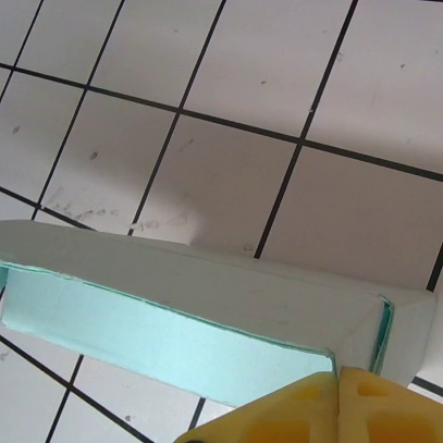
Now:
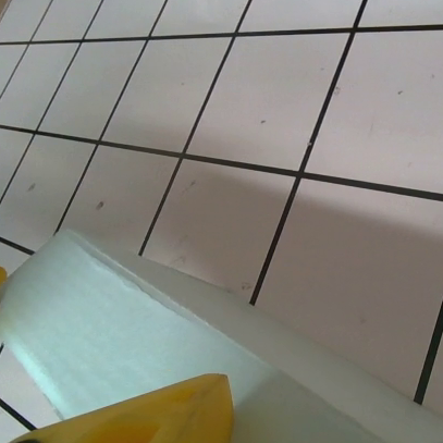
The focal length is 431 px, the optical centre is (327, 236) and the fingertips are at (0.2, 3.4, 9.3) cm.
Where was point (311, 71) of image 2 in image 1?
[313, 32]
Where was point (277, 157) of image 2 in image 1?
[277, 121]
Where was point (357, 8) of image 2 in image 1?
out of view
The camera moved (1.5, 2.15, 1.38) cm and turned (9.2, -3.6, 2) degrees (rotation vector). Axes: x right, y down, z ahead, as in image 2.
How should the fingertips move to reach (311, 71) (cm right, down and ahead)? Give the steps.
Same point in image 1: (313, 32)
Lens distortion: small
With the camera's turn undone = (313, 32) rotated by (-9.2, 3.6, -2) degrees = (335, 112)
Disparity in y = 112 − 71 = 41 px
Pixels from centre = 112 − 236 = -124 px
Depth = (focal length × move down − pixels from centre × move ahead) / disparity = (431 × 2.15 − (-124) × 1.38) / 41 = (926.65 − (-171.12)) / 41 = 1097.77 / 41 = 26.8 cm
Right of the camera = (x − centre x) × depth / focal length = (311 − 327) × 26.8 / 431 = -1.0 cm
Down from the camera = (y − centre y) × depth / focal length = (71 − 236) × 26.8 / 431 = -10.3 cm
From the fingertips = (right, down, depth) − fingertips = (-1.0, -10.3, 26.8) − (0.2, 3.4, 9.3) = (-1.2, -13.7, 17.5) cm
Between the fingers? no
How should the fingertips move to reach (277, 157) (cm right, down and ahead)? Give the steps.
Same point in image 1: (277, 121)
Lens distortion: small
With the camera's turn undone = (277, 121) rotated by (-9.2, 3.6, -2) degrees = (303, 194)
Disparity in y = 194 − 157 = 37 px
Pixels from centre = 194 − 236 = -42 px
Depth = (focal length × move down − pixels from centre × move ahead) / disparity = (431 × 2.15 − (-42) × 1.38) / 37 = (926.65 − (-57.96)) / 37 = 984.61 / 37 = 26.6 cm
Right of the camera = (x − centre x) × depth / focal length = (277 − 327) × 26.6 / 431 = -3.1 cm
Down from the camera = (y − centre y) × depth / focal length = (157 − 236) × 26.6 / 431 = -4.9 cm
From the fingertips = (right, down, depth) − fingertips = (-3.1, -4.9, 26.6) − (0.2, 3.4, 9.3) = (-3.3, -8.3, 17.3) cm
Between the fingers? no
